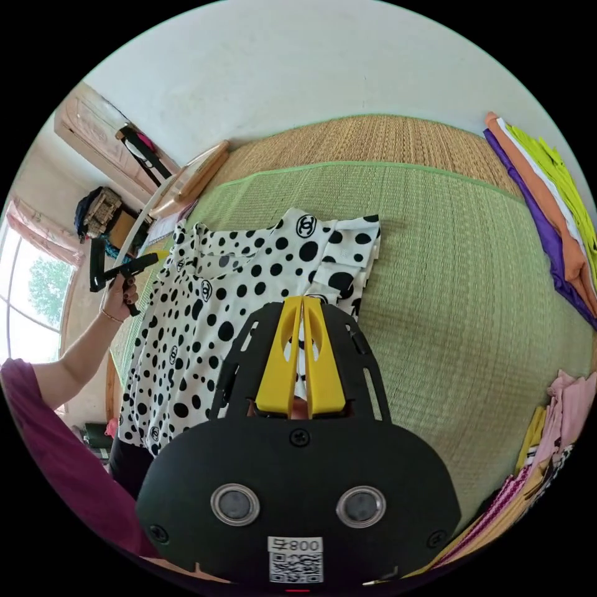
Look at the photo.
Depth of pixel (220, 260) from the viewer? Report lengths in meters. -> 0.281 m
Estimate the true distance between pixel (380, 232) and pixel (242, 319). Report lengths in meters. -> 0.208 m
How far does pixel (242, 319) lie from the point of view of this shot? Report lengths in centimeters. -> 22.6 cm
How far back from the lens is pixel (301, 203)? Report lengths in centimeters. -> 24.8 cm
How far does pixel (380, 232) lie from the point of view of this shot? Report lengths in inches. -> 7.3 in
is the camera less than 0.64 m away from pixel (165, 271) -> Yes
